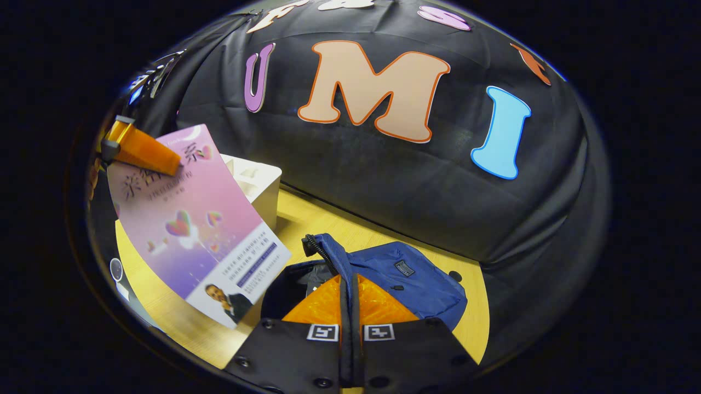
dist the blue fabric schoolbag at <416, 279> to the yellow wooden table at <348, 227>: 0.28 m
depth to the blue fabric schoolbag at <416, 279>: 0.34 m
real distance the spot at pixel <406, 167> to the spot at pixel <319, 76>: 0.37 m
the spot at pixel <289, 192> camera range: 0.63 m
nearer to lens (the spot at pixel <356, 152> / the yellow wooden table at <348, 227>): the spot at pixel <356, 152>
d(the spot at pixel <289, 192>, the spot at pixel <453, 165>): 0.56 m
